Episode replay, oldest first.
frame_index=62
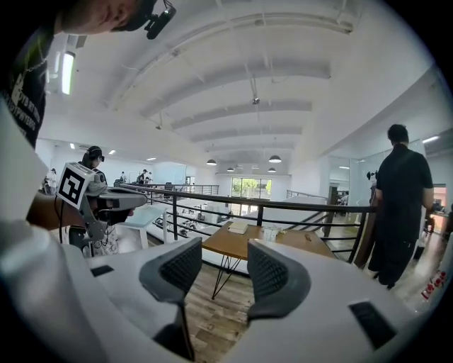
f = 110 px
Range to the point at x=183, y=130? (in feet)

Approximately 15.3 feet.

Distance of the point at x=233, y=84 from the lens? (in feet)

The depth is 7.1 feet.

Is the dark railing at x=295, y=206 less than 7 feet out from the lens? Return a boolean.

True

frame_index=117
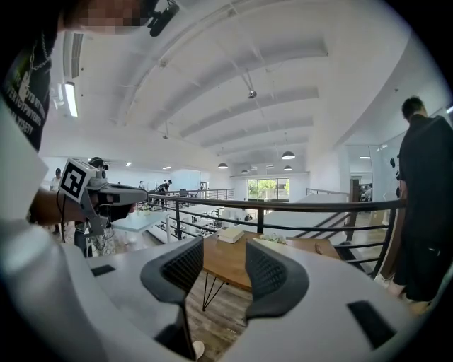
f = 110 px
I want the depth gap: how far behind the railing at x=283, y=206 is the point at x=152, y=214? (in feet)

About 2.2 feet.

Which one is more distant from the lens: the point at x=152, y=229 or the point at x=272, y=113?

That's the point at x=272, y=113.

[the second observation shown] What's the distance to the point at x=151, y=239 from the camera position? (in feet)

That's 6.4 feet.

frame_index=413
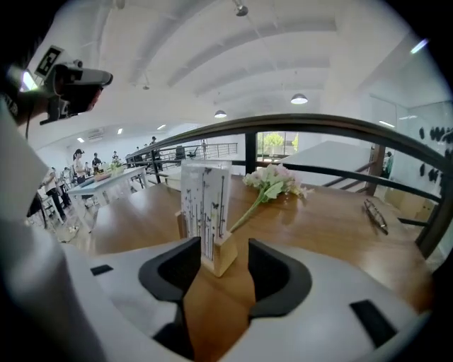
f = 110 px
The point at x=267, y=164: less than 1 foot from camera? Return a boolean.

False

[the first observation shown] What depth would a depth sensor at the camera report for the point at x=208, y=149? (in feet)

Maybe 20.1 feet.

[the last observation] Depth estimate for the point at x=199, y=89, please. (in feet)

Approximately 11.9 feet.

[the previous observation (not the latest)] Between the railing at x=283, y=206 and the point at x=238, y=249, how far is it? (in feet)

Roughly 1.7 feet.

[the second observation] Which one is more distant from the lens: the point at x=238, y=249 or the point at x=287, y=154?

The point at x=287, y=154 is deeper.

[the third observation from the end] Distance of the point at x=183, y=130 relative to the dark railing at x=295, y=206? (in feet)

That's roughly 17.8 feet.

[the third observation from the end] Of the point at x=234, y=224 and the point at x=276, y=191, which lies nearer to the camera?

The point at x=234, y=224 is closer.

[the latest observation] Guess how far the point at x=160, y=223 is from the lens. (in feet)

The depth is 0.7 feet.

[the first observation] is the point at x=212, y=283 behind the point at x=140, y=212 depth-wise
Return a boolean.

False

